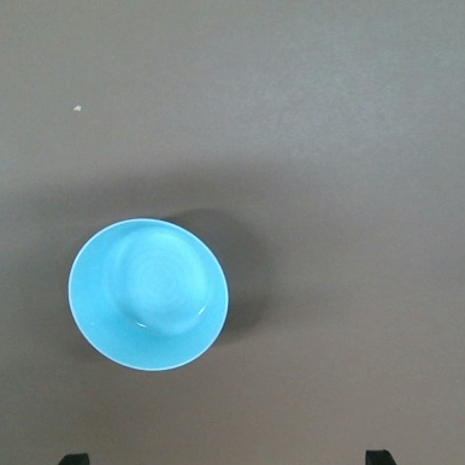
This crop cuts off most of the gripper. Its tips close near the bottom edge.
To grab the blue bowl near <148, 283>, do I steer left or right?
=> Left.
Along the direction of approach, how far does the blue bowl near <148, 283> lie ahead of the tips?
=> About 0.235 meters.
